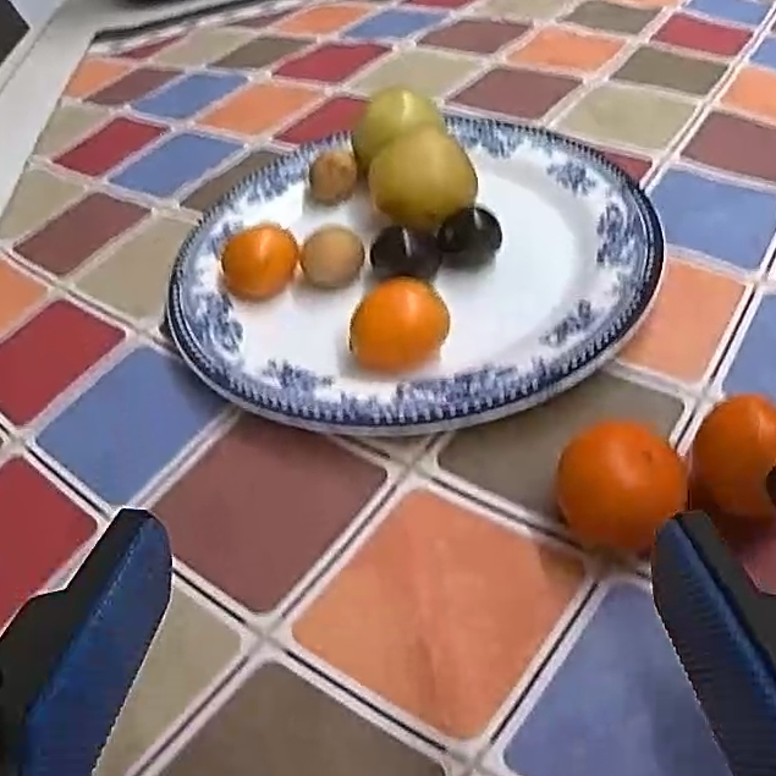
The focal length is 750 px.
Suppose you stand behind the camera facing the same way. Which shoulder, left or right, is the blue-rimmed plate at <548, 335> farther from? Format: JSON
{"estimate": "left"}
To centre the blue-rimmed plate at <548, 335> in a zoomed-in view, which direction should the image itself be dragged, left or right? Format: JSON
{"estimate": "left"}
